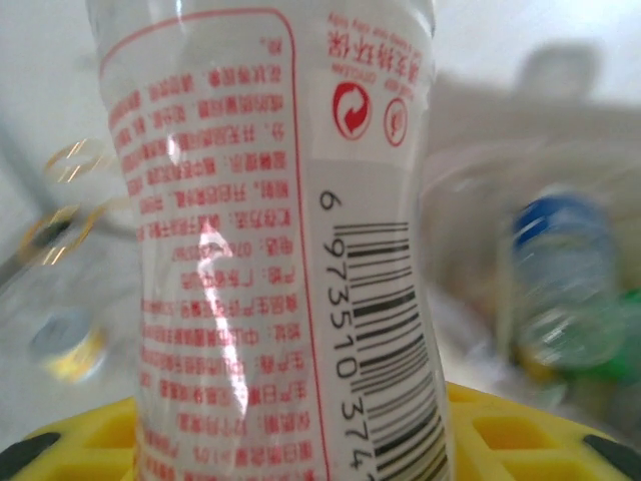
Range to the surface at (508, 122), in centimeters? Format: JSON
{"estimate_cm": 38.9}
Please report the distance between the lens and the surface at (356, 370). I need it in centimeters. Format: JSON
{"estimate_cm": 5.6}
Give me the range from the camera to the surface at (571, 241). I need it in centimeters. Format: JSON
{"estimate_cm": 25.7}
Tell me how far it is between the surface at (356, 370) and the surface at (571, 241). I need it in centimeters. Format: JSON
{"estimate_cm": 25.8}
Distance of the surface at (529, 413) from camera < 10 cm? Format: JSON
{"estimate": true}
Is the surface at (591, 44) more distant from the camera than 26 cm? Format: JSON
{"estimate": true}
